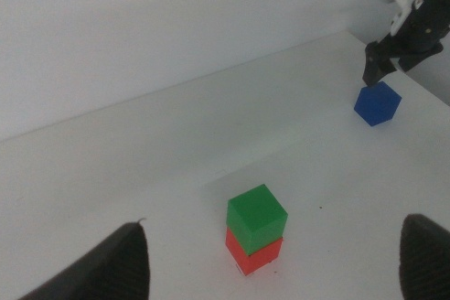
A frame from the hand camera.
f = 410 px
### Looking from the camera, where would a wedge on the green cube at [258, 218] stop it from drifting sideways into the blue cube at [377, 103], left or right?
right

### If a printer prints this photo starting from its top edge, which of the red cube at [254, 257] or the blue cube at [377, 103] gets printed first?
the blue cube

### Suppose the blue cube at [377, 103] stays put and the red cube at [254, 257] is blown away from it. Would the red cube at [254, 257] drift to the right in the photo?
no

### A robot reported the green cube at [258, 218] as the less distant object compared with the blue cube at [377, 103]. Was that report accurate?
yes

### First claim: the blue cube at [377, 103] is nearer the camera than the green cube at [258, 218]. Second claim: the green cube at [258, 218] is nearer the camera than the blue cube at [377, 103]. Which is false, the second claim or the first claim?
the first claim

